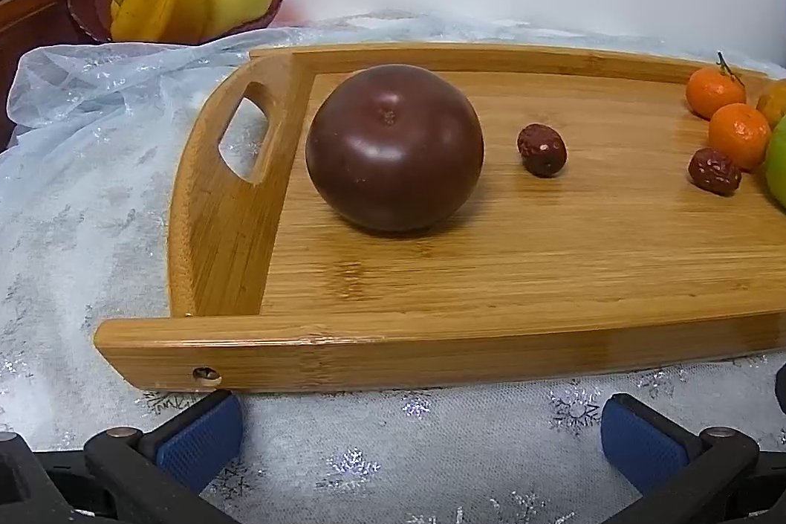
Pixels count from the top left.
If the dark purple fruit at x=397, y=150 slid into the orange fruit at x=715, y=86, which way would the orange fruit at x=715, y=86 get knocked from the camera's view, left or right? Right.
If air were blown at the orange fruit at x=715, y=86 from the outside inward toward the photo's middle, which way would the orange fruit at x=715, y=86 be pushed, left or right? Left.
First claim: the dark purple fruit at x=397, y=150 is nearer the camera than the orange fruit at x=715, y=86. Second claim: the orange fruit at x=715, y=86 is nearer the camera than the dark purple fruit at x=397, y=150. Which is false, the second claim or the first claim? The second claim.
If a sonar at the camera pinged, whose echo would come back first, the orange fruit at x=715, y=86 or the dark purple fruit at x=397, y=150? The dark purple fruit.
